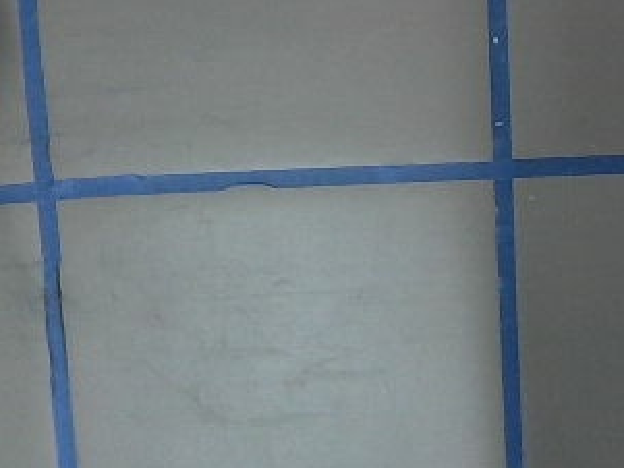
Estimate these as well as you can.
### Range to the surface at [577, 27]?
0.478 m.

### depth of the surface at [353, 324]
0.518 m.

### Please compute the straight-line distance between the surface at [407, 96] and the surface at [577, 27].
0.095 m.

